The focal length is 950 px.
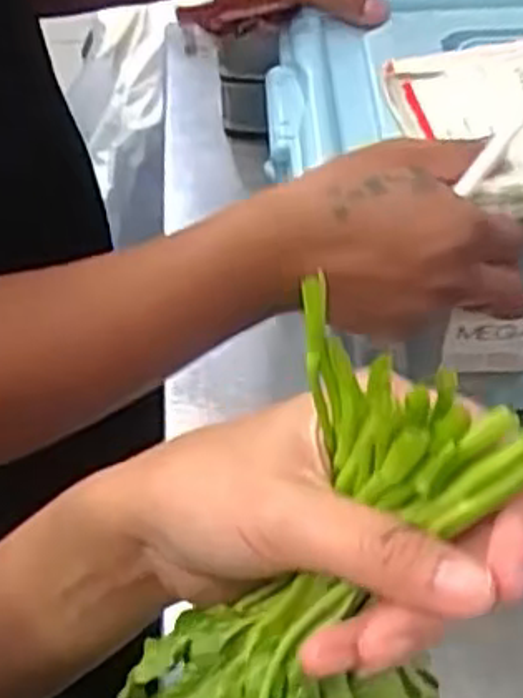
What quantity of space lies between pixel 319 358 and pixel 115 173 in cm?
88.4

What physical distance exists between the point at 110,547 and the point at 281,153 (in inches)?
13.17

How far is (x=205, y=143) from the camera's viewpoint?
0.895m

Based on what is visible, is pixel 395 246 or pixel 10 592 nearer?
pixel 10 592

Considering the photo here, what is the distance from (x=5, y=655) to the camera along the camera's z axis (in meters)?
0.311

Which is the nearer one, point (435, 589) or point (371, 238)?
point (435, 589)

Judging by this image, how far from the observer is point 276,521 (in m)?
0.230

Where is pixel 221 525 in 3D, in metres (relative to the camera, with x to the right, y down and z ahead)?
(-0.010, 0.045, 0.239)

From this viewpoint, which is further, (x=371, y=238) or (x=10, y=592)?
(x=371, y=238)

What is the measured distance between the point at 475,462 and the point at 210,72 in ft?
2.670

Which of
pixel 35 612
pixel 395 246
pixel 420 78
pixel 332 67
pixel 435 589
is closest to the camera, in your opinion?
pixel 435 589

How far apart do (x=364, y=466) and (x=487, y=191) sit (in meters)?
0.257

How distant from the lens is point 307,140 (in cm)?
57.4

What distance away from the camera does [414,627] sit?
0.713ft

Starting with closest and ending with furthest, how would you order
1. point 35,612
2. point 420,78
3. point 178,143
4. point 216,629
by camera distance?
point 216,629 → point 35,612 → point 420,78 → point 178,143

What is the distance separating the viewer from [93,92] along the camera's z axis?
1.075 metres

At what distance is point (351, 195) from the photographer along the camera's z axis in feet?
1.421

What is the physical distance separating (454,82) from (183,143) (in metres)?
0.409

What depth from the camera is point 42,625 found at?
0.301 m

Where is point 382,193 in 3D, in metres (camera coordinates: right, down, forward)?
(0.054, -0.069, 0.431)

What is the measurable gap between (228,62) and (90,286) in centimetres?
45.0

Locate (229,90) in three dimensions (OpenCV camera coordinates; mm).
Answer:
(-27, -225, 860)

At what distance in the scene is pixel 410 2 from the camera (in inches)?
25.07
